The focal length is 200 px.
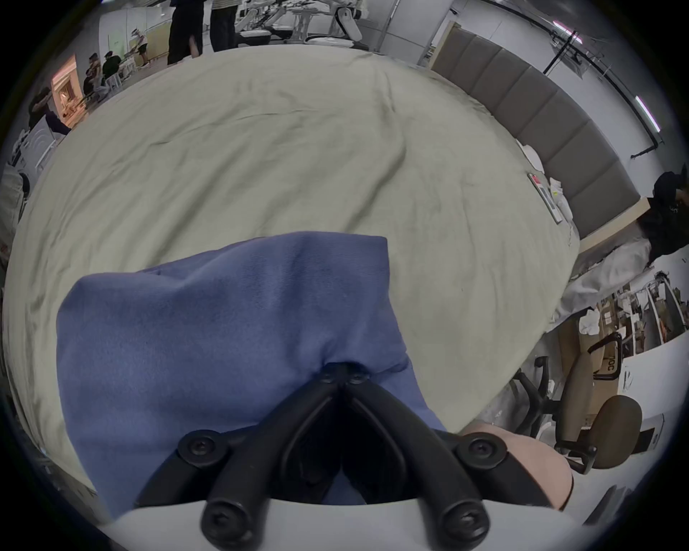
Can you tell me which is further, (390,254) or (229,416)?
(390,254)

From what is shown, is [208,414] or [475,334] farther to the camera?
[475,334]

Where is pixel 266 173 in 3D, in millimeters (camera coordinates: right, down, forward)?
(-66, -87, 149)

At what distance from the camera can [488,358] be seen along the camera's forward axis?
0.145 meters

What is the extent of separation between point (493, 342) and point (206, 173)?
11.85 inches

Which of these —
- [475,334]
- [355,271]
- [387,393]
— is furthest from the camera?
[475,334]

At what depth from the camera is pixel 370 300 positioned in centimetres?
9.6

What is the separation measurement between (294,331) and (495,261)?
0.709ft

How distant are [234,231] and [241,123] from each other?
15.2 cm

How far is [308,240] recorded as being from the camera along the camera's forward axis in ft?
0.307

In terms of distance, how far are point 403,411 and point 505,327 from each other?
16.9 centimetres

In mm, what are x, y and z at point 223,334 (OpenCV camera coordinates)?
(-57, 27, 83)

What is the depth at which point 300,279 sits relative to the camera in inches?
3.58

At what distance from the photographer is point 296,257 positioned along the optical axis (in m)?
0.091

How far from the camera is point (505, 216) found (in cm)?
22.8

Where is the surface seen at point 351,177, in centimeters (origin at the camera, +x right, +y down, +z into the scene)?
(0.6, -8.9, 16.8)

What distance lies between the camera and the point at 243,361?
0.273 ft

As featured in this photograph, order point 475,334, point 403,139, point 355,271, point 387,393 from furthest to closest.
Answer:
point 403,139, point 475,334, point 355,271, point 387,393

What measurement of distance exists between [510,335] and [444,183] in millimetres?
184

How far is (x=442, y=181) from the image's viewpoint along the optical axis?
20.5 centimetres

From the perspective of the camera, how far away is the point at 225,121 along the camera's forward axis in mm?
165

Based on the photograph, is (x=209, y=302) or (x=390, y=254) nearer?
(x=209, y=302)

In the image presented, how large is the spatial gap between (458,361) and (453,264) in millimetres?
84
